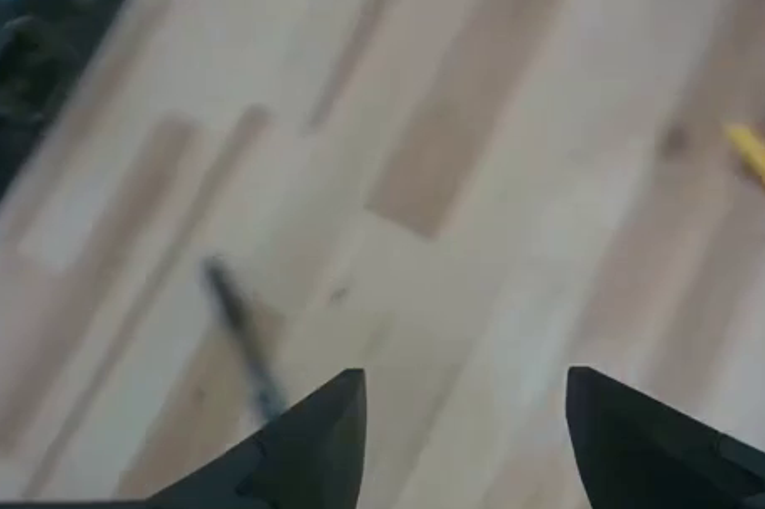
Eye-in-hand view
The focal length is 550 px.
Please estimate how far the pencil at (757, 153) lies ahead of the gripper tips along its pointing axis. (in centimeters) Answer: Roughly 22.5 centimeters.
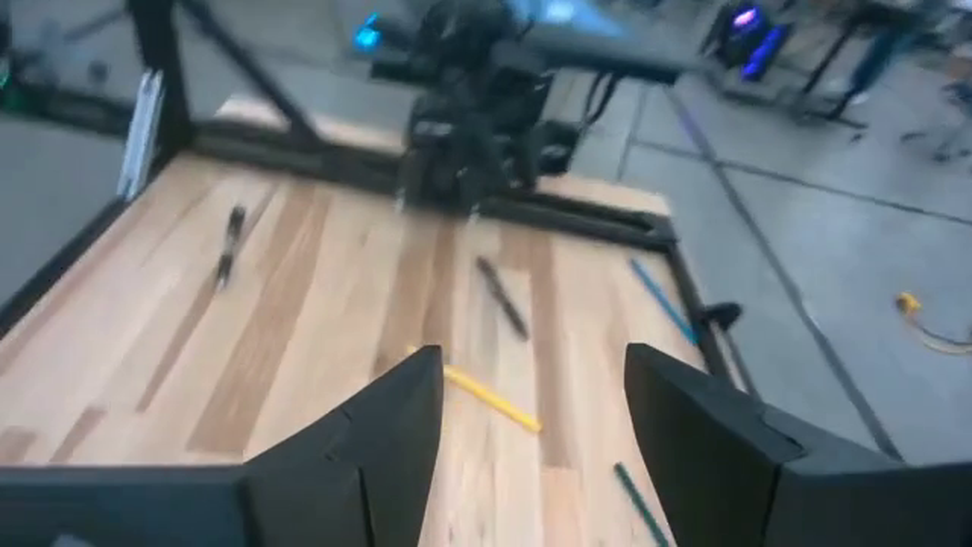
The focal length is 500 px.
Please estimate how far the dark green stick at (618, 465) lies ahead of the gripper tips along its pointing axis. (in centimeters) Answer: Roughly 29.6 centimeters.
